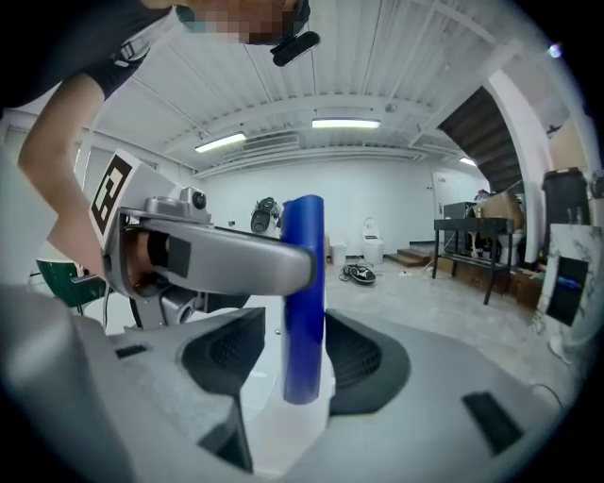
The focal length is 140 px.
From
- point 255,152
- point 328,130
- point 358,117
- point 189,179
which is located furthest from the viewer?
point 189,179

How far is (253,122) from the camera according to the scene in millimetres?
2180

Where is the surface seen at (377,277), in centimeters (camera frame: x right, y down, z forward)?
(129.2, 53.2, 199.9)

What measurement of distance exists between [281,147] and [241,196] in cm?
166.5

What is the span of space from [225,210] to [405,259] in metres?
4.58

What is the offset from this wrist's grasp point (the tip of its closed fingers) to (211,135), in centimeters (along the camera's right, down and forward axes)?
(-164.7, -223.2, 214.0)

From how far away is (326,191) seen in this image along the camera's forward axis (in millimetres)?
3287

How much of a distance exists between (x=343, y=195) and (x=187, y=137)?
3648mm

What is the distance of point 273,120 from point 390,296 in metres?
3.38

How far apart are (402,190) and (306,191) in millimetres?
2449

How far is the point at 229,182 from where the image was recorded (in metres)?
3.66

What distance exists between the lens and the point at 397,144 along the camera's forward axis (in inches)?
103.92

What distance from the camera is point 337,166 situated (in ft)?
10.40

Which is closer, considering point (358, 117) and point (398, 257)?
point (358, 117)

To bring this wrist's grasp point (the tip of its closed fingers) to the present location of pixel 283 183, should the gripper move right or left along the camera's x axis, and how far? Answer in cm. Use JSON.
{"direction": "left", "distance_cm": 25.9}

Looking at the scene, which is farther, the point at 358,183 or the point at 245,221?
the point at 245,221

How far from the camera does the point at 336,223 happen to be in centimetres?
333.7

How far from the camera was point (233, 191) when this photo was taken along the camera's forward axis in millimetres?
3672

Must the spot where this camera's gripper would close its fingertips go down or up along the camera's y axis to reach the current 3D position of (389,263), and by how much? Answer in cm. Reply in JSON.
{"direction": "down", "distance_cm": 37.2}

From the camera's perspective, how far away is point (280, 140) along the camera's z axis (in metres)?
2.58

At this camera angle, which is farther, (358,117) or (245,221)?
(245,221)

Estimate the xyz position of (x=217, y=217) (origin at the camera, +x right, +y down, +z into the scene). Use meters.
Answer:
(-2.220, -0.754, 3.841)

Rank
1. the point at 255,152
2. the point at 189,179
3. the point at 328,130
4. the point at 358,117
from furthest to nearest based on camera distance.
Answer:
the point at 189,179
the point at 255,152
the point at 328,130
the point at 358,117

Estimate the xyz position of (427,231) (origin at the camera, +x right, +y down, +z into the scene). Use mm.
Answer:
(3481, -310, 2965)

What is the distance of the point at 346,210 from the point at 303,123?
2.13m

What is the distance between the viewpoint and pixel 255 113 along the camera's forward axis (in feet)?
5.98

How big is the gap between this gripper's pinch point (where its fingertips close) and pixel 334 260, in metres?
3.01
